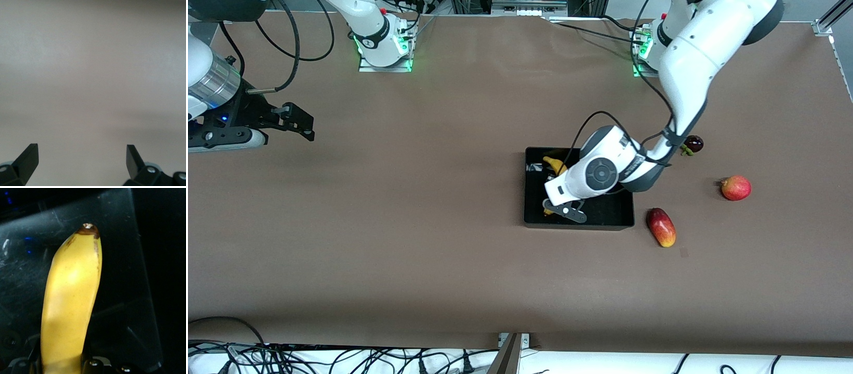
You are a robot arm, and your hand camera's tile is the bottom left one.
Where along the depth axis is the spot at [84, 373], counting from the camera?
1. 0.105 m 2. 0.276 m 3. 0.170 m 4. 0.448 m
1.
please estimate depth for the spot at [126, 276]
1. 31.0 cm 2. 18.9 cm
2.
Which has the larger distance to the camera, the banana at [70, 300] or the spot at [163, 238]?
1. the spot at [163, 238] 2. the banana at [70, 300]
1.
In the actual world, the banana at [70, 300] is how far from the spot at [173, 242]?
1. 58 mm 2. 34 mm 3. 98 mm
3.
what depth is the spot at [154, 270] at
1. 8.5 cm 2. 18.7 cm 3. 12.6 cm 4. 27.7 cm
2.
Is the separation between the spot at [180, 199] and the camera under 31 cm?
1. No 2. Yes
2.
